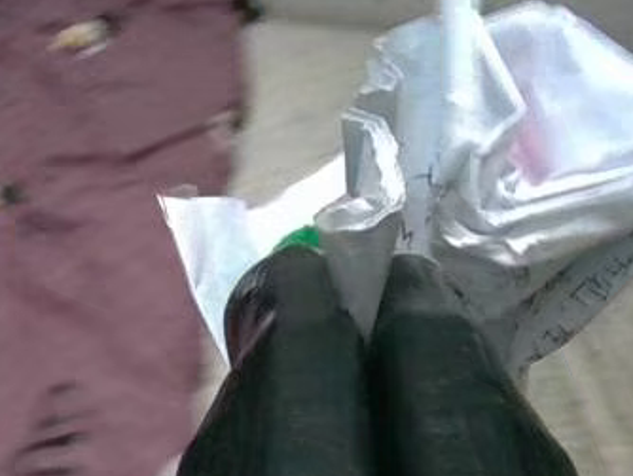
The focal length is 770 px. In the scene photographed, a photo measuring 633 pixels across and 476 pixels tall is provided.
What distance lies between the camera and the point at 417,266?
0.310 feet

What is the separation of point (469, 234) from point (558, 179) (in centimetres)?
1.6

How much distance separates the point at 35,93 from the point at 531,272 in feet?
2.951

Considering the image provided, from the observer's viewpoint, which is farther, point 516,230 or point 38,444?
point 38,444

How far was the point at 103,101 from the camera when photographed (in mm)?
919

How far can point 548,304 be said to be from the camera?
11.7 centimetres

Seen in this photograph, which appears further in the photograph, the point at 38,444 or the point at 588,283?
the point at 38,444

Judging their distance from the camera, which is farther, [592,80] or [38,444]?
[38,444]

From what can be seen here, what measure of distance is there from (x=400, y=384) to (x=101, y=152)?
2.603ft

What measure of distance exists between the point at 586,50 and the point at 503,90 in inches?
0.79

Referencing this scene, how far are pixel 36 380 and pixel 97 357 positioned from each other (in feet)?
0.153

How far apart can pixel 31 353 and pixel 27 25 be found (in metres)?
0.649

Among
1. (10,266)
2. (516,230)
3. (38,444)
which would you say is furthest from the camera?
(10,266)

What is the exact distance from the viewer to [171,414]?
0.530 metres

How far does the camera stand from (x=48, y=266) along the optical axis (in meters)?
0.647

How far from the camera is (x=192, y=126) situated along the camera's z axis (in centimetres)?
90.1

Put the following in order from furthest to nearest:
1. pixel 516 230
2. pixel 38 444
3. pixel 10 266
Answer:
1. pixel 10 266
2. pixel 38 444
3. pixel 516 230

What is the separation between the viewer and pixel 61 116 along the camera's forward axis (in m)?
0.871

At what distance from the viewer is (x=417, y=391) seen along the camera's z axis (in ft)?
0.216

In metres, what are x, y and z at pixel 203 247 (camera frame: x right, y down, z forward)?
(-0.019, 0.002, 0.125)

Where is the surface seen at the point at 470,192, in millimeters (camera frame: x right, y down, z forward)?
(21, -6, 105)

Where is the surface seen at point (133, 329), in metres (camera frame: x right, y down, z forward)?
(-0.144, 0.072, 0.597)

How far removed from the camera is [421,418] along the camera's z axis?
64mm
